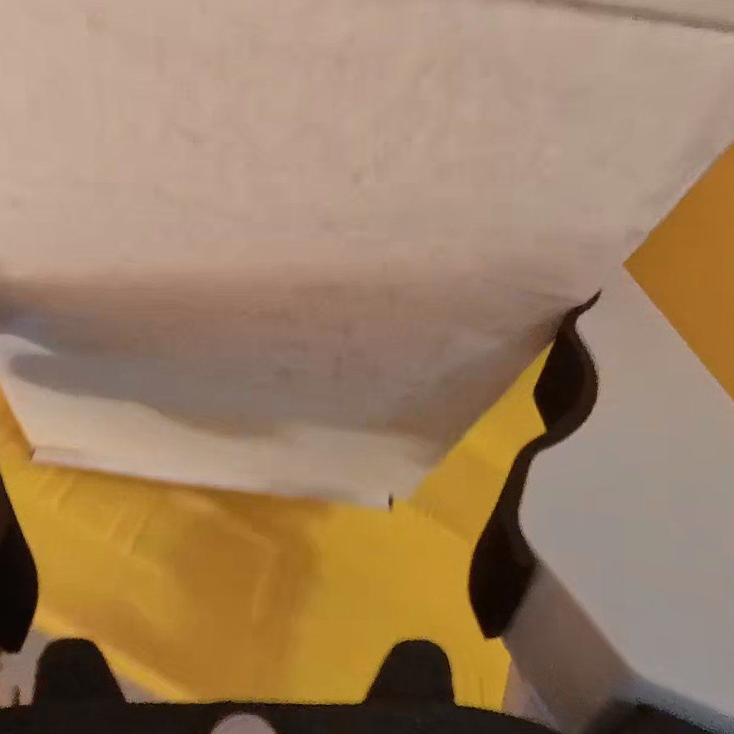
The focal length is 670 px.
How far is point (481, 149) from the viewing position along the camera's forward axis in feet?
0.267

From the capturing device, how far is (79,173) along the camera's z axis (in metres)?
0.082

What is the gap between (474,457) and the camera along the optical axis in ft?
0.798

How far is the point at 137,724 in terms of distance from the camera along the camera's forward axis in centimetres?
5.3

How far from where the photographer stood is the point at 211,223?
9.1cm

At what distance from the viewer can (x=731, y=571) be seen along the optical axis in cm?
7.8
